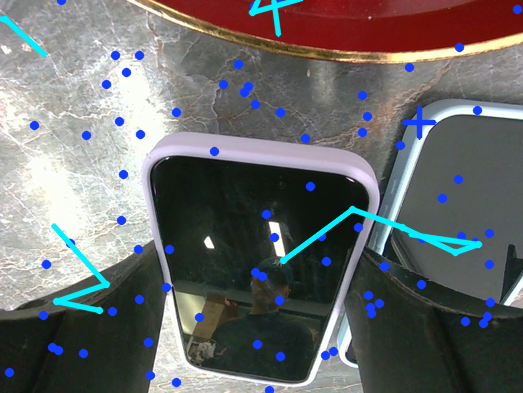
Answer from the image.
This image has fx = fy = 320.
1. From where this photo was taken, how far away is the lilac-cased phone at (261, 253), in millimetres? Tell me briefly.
Close to 114 mm.
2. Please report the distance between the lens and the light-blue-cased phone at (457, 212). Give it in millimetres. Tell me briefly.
Maybe 132 mm.
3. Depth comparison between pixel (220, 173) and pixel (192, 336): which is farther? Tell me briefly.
My answer is pixel (192, 336).
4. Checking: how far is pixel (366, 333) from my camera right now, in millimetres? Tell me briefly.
The depth is 107 mm.
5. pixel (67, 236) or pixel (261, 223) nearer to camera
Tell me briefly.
Pretty sure it's pixel (261, 223).
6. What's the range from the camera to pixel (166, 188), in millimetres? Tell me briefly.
102 mm.
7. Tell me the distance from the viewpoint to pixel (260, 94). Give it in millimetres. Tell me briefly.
The camera is 119 mm from pixel (260, 94).
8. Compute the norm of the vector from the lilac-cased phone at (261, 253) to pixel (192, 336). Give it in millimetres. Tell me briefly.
Around 61 mm, point to point.
